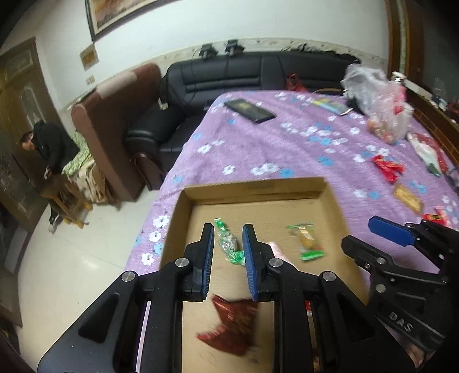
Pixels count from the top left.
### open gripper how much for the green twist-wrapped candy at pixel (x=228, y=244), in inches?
0.8in, roughly.

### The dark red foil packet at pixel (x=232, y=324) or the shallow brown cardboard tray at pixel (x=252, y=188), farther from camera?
the shallow brown cardboard tray

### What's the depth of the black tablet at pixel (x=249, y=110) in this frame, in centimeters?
It's roughly 44.8cm from the lens.

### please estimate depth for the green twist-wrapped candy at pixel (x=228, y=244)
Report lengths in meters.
0.195m or so.

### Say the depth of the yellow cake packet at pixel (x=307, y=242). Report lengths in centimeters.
18.0cm from the camera.

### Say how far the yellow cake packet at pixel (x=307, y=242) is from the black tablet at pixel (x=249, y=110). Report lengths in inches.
It's about 15.1in.

